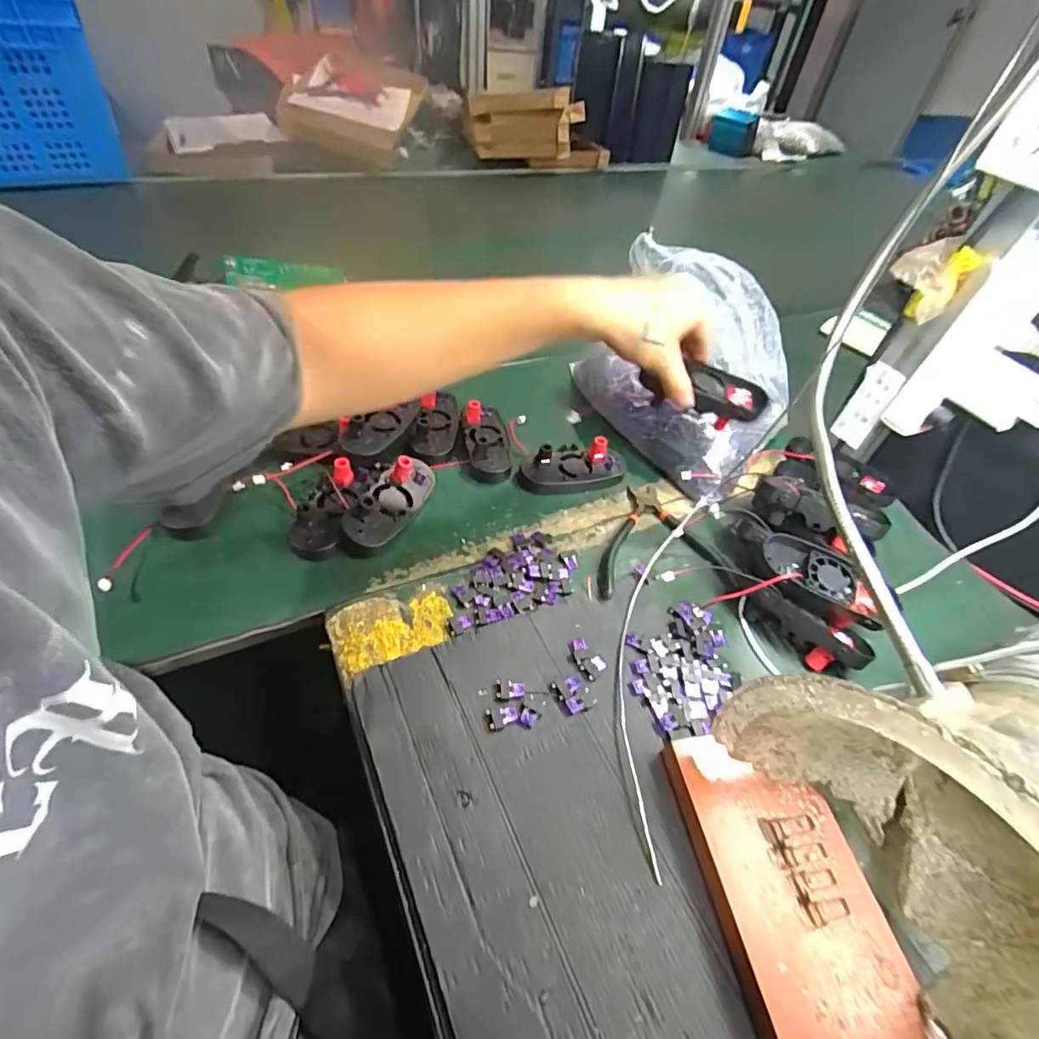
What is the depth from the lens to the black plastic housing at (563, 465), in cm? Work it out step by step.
Edge pixels: (515, 476), (620, 460)
Physical size parallel to the image plane ~ 11.0 cm
Size in the image = sqrt((620 - 515)**2 + (476 - 460)**2) = 106 px
Focal length ~ 530 px
Distance = focal length * physical size / size in the image = 530 * 11.0 / 106 = 55.0 cm
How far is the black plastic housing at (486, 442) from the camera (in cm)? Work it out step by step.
Edge pixels: (477, 399), (490, 484)
Physical size parallel to the image plane ~ 9.2 cm
Size in the image = sqrt((490 - 477)**2 + (484 - 399)**2) = 86 px
Distance = focal length * physical size / size in the image = 530 * 9.2 / 86 = 56.7 cm
